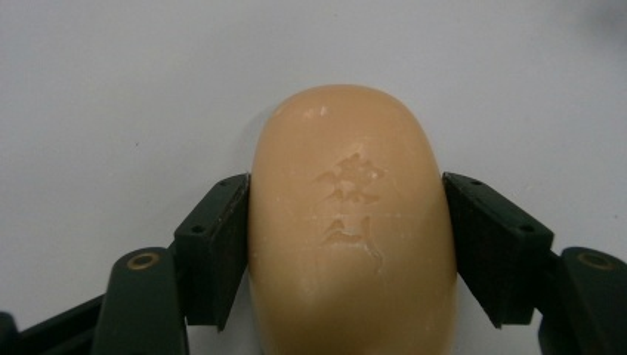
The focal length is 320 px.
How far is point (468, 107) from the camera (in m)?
0.125
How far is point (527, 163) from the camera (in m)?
0.117
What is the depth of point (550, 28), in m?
0.140
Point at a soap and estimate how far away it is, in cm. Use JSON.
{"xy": [354, 269], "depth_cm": 7.2}
